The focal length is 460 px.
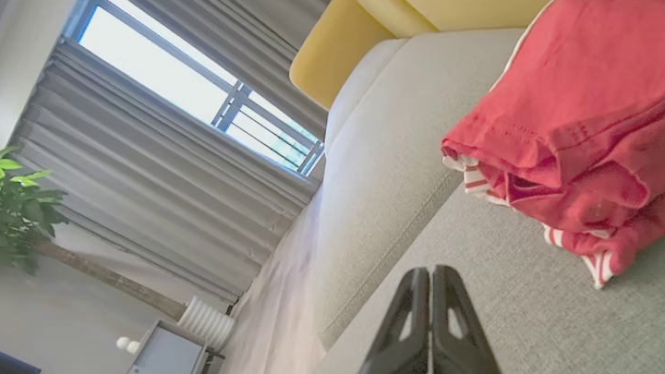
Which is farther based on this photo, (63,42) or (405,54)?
(63,42)

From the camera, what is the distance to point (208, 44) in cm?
367.3

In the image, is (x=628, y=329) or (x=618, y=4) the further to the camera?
(x=618, y=4)

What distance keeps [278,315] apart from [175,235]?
186.8 centimetres

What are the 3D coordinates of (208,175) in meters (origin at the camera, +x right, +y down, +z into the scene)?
(-0.966, -0.073, 3.936)

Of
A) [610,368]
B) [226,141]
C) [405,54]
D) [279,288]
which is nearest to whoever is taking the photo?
[610,368]

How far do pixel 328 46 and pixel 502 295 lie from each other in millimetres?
2655

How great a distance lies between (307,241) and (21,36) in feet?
7.977

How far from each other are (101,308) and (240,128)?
1.672 m

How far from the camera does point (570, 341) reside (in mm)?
177

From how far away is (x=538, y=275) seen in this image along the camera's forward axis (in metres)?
0.219

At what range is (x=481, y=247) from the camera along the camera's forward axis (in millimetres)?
288

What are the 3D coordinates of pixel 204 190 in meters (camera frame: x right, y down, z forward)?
(-1.007, 0.045, 3.969)

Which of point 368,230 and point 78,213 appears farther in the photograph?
point 78,213

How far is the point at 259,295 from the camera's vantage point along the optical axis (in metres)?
3.337

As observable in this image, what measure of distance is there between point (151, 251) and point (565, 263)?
13.896 ft

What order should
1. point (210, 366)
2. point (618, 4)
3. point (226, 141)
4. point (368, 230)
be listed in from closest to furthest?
point (618, 4) < point (368, 230) < point (210, 366) < point (226, 141)

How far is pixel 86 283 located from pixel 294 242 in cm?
149.3

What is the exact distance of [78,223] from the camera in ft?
13.282

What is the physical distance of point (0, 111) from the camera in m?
3.795

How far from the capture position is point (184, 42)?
3778mm

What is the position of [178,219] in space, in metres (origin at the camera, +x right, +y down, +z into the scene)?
(-1.231, 0.280, 4.027)

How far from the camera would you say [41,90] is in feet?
12.488
